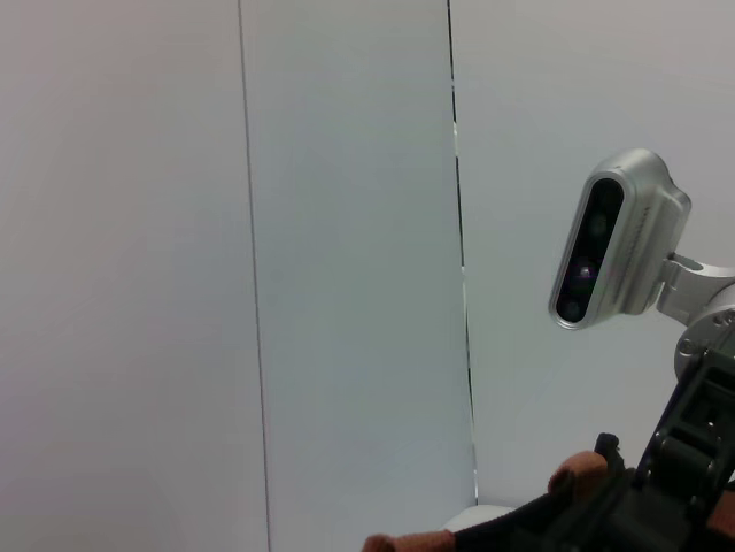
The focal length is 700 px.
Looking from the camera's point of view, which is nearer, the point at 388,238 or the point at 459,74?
the point at 388,238

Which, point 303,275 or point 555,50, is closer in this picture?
point 303,275

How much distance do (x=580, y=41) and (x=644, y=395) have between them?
0.41 metres

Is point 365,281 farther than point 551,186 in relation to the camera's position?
No

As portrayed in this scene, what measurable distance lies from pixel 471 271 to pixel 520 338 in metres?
0.10

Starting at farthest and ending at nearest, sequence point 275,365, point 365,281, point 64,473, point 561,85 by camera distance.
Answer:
point 561,85 > point 365,281 > point 275,365 > point 64,473

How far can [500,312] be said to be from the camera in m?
0.87

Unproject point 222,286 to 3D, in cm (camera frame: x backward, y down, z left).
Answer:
(-51.0, 0.6, 10.0)

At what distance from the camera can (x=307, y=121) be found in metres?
0.62

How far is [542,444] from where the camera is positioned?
85.2 cm

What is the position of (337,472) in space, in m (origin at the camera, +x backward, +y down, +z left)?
(-0.623, 0.171, 0.020)

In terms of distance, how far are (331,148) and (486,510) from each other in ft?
1.62

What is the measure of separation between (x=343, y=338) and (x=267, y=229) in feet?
0.47

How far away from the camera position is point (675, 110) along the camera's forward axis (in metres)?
0.76

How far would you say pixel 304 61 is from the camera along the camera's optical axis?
2.029 ft

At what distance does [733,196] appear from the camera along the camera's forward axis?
737 millimetres

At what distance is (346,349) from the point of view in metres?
0.65

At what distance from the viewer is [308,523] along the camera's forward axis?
0.58m

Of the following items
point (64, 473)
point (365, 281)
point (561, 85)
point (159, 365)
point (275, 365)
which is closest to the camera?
point (64, 473)

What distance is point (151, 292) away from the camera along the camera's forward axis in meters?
0.45

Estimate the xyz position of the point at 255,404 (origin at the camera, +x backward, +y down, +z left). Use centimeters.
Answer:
(-53.5, 9.6, 8.0)

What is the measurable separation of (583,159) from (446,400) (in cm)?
32.3

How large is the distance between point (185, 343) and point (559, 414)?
52.3 centimetres
